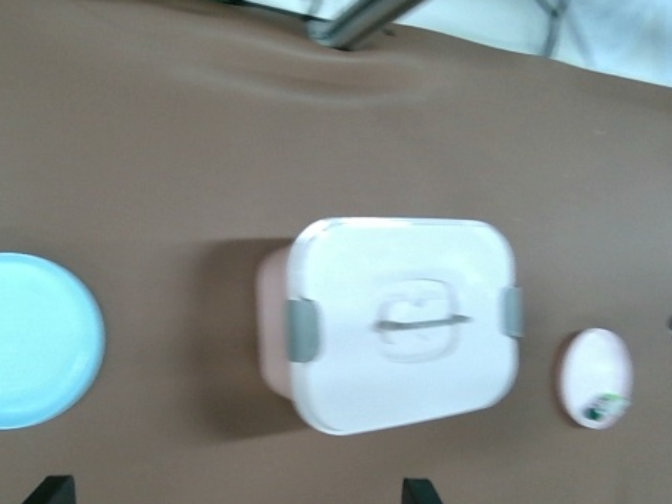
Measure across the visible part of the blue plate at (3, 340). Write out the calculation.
Actual span ≈ 18.6 cm
Edges: (3, 253), (3, 429)
Apparent span = 429 − 253 = 176 px
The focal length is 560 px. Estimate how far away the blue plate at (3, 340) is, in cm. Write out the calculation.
Depth = focal length × actual span ÷ apparent span = 560 × 18.6 ÷ 176 = 59.2 cm
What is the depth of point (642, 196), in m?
1.114
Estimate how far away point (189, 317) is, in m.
0.687
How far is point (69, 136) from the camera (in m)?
0.623
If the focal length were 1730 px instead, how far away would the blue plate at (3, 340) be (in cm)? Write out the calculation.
Depth = focal length × actual span ÷ apparent span = 1730 × 18.6 ÷ 176 = 182.8 cm
